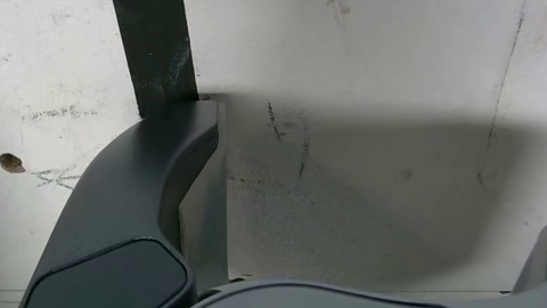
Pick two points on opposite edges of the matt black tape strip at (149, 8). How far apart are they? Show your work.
True span ≈ 1.9 cm
Edges: (116, 14), (183, 3)
Apparent span = √((183 − 116)² + (14 − 3)²) = 68 px
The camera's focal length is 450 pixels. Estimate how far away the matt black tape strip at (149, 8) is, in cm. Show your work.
Distance from the camera = focal length × true span ÷ apparent span = 450 × 1.9 ÷ 68 = 12.6 cm
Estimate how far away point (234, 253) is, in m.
0.17
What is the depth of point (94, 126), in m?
0.14
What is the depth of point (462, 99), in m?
0.13
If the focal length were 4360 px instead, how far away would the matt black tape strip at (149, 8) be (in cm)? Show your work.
Distance from the camera = focal length × true span ÷ apparent span = 4360 × 1.9 ÷ 68 = 121.8 cm
